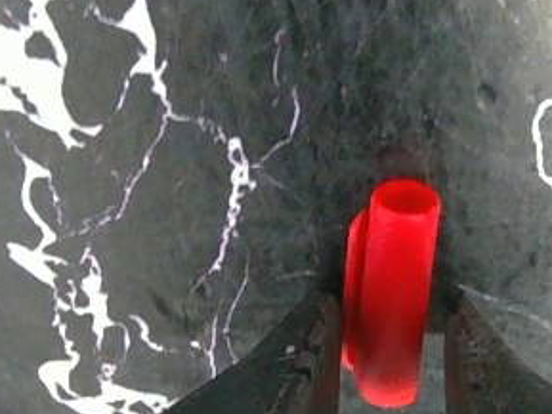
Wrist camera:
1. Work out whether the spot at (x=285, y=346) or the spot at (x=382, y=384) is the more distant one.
The spot at (x=382, y=384).
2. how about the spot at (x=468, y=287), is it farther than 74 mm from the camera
Yes.
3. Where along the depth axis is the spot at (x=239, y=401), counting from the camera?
~94 mm.
